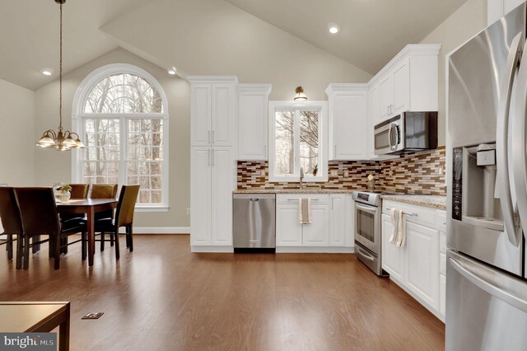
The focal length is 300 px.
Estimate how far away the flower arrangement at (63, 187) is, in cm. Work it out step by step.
Opposite edges: (52, 186), (72, 188)
Real span ≈ 26.1 cm
Span in the image = √((72 − 52)² + (188 − 186)²) = 20 px
Depth = focal length × real span / span in the image = 300 × 26.1 / 20 = 391.5 cm
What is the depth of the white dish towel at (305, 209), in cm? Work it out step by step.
Opposite edges: (304, 197), (305, 224)
Real span ≈ 37.2 cm
Span in the image = √((305 − 304)² + (224 − 197)²) = 27 px
Depth = focal length × real span / span in the image = 300 × 37.2 / 27 = 413.3 cm
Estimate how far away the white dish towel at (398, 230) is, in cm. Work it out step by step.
Opposite edges: (399, 209), (397, 246)
Real span ≈ 34.8 cm
Span in the image = √((399 − 397)² + (246 − 209)²) = 37 px
Depth = focal length × real span / span in the image = 300 × 34.8 / 37 = 282.2 cm
